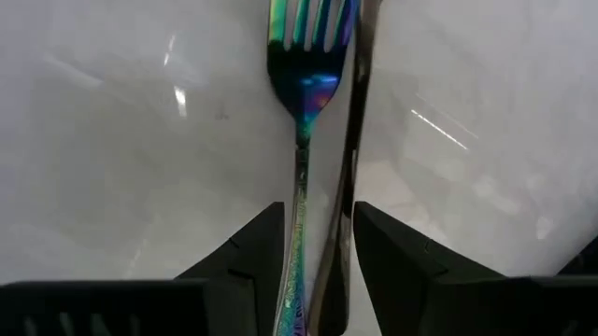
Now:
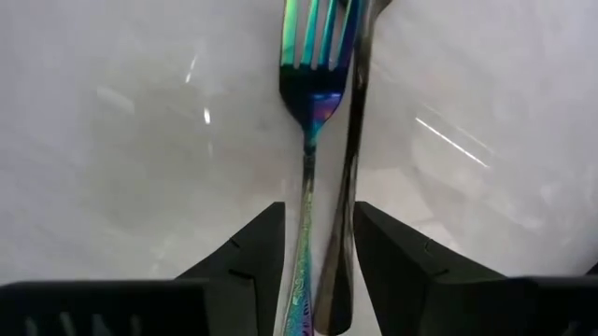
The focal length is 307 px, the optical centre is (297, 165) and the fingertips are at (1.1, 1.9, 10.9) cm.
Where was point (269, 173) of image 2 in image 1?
[255, 170]
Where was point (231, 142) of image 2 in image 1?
[212, 135]
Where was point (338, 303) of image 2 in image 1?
[331, 305]
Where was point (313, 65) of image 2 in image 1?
[306, 46]
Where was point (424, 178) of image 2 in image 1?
[414, 168]
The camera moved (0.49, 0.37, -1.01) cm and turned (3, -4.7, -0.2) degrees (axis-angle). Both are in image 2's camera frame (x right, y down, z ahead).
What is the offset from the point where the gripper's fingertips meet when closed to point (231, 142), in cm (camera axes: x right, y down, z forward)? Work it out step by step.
Match in image 1: (212, 135)
Lens distortion: small
Corrected for the turn = (212, 135) rotated by (-3, 4.7, 0.2) degrees = (239, 151)
Disparity in y = 151 − 142 = 9 px, too small to triangulate
Estimated depth ≈ 11.4 cm
Right of the camera = (x − centre x) × depth ÷ focal length = (231 − 297) × 11.4 ÷ 307 = -2.5 cm
Down from the camera = (y − centre y) × depth ÷ focal length = (142 − 165) × 11.4 ÷ 307 = -0.9 cm
Offset = (right, down, depth) − fingertips = (-2.5, -0.9, 11.4) − (1.1, 1.9, 10.9) = (-3.6, -2.8, 0.5) cm
Between the fingers? no
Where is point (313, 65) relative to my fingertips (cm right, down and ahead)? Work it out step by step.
Match in image 1: (306, 46)
Lens distortion: small
Corrected for the turn = (306, 46) rotated by (-3, 4.7, 0.2) degrees = (331, 64)
Disparity in x = 331 − 313 = 18 px
Pixels from centre = 331 − 297 = 34 px
Depth = (focal length × move right − pixels from centre × move ahead) ÷ disparity = (307 × 0.49 − 34 × (-1.01)) ÷ 18 = (150.43 − (-34.34)) ÷ 18 = 184.77 ÷ 18 = 10.3 cm
Right of the camera = (x − centre x) × depth ÷ focal length = (313 − 297) × 10.3 ÷ 307 = 0.5 cm
Down from the camera = (y − centre y) × depth ÷ focal length = (65 − 165) × 10.3 ÷ 307 = -3.4 cm
Offset = (right, down, depth) − fingertips = (0.5, -3.4, 10.3) − (1.1, 1.9, 10.9) = (-0.6, -5.3, -0.6) cm
Between the fingers? no
